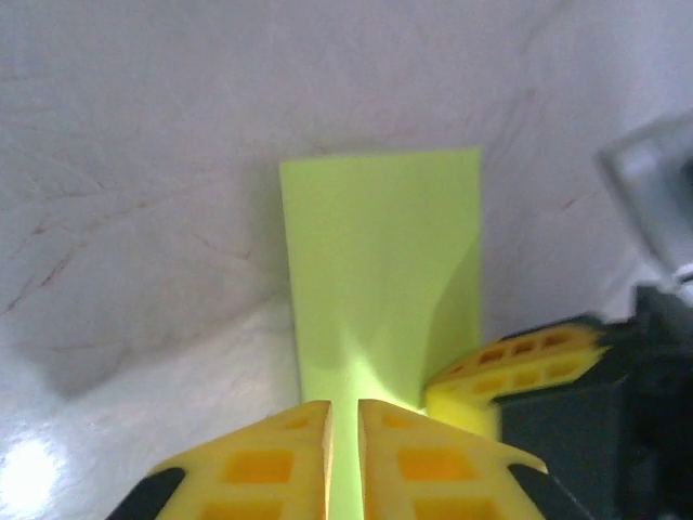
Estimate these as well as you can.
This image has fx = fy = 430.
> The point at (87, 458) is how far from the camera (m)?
0.111 metres
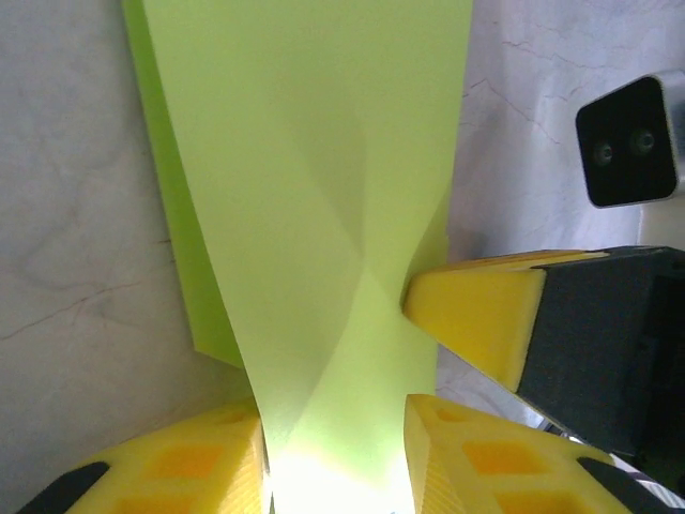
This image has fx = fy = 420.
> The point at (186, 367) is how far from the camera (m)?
0.085 metres
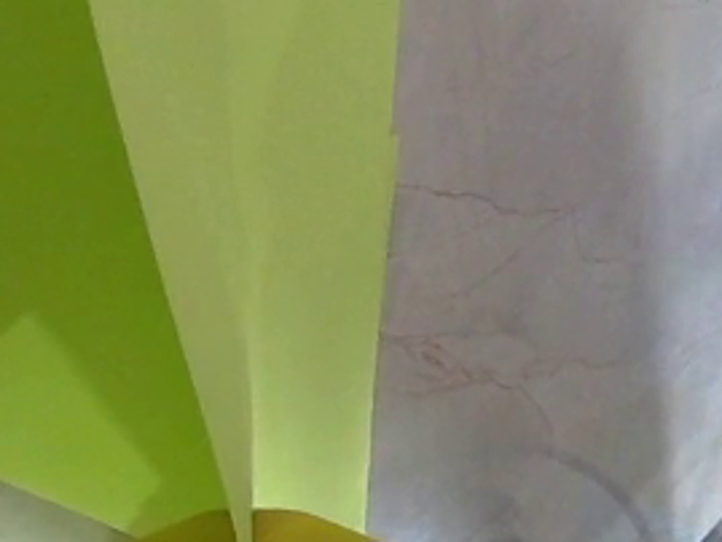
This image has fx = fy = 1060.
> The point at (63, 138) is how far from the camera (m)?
0.101 metres
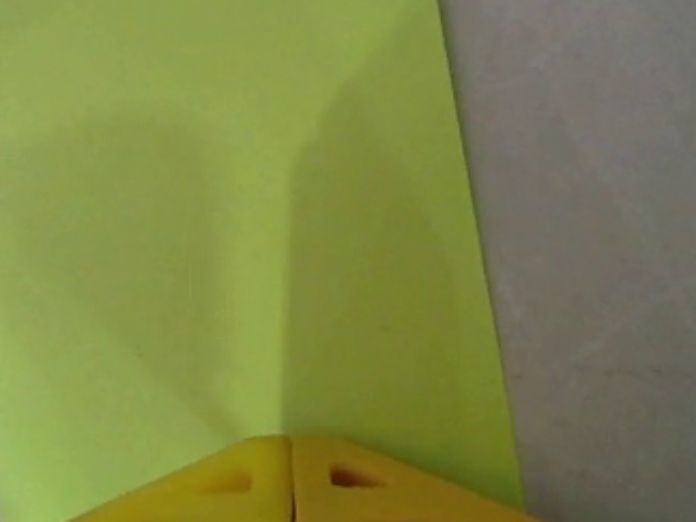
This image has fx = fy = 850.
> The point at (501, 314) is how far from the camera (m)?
0.075 metres
